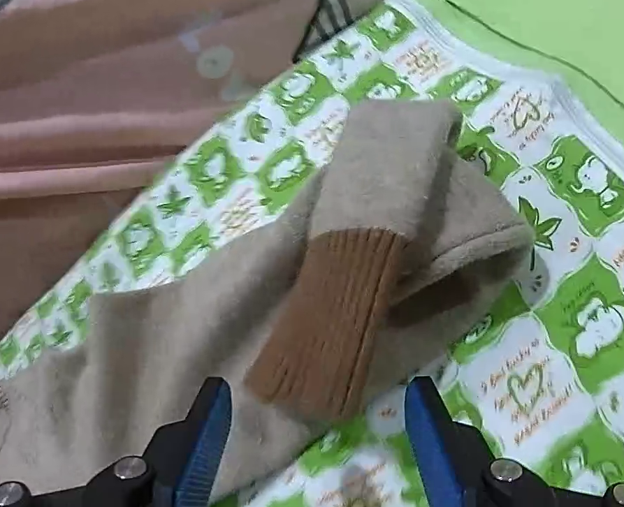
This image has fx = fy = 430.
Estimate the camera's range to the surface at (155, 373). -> Approx. 0.244 metres
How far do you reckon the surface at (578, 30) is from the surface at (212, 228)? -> Approx. 0.335 metres
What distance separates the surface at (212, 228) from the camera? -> Approx. 0.302 metres
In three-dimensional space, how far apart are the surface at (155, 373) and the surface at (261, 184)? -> Approx. 0.151 metres
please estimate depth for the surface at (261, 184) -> Approx. 0.307 metres
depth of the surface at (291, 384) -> Approx. 0.164 metres
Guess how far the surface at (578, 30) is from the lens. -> Approx. 0.269 metres
